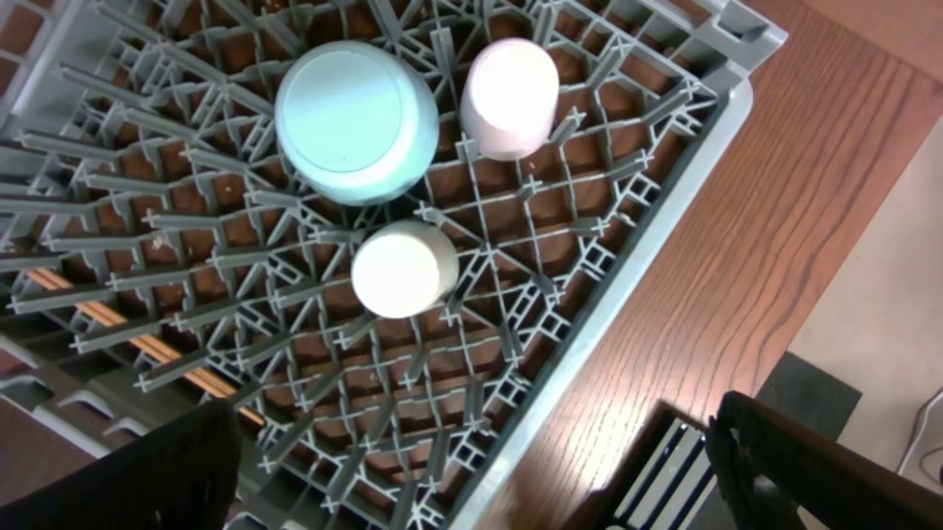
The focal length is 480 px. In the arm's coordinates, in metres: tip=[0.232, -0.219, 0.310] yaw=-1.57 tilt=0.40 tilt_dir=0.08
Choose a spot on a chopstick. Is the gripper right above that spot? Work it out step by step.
Chopstick: at (162, 352)
Where the gripper would land: (481, 295)
Gap right in the picture ≈ -0.277 m
Gap up in the picture ≈ -0.052 m
Picture right, in the arm's axes = (cos(yaw), sin(yaw)) = (cos(-1.57), sin(-1.57)) = (0.001, -1.000)
Picture up, in the arm's axes = (-sin(yaw), cos(yaw)) = (1.000, 0.001)
Move = gap right × picture right + gap up × picture up = -0.277 × (0.001, -1.000) + (-0.052) × (1.000, 0.001) = (-0.052, 0.277) m
New position = tip + move = (0.232, -0.219) + (-0.052, 0.277) = (0.180, 0.058) m
Distance to move = √((-0.052)² + 0.277²) = 0.282 m
Lined up (within 0.02 m)? 0.282 ≥ 0.02, so no
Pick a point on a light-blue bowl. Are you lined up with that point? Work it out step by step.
Light-blue bowl: at (355, 102)
Where the gripper would land: (481, 295)
Gap right in the picture ≈ -0.083 m
Gap up in the picture ≈ 0.136 m
Picture right, in the arm's axes = (cos(yaw), sin(yaw)) = (cos(-1.57), sin(-1.57)) = (0.001, -1.000)
Picture up, in the arm's axes = (-sin(yaw), cos(yaw)) = (1.000, 0.001)
Move = gap right × picture right + gap up × picture up = -0.083 × (0.001, -1.000) + 0.136 × (1.000, 0.001) = (0.136, 0.083) m
New position = tip + move = (0.232, -0.219) + (0.136, 0.083) = (0.368, -0.136) m
Distance to move = √(0.136² + 0.083²) = 0.159 m
Lined up (within 0.02 m)? 0.159 ≥ 0.02, so no
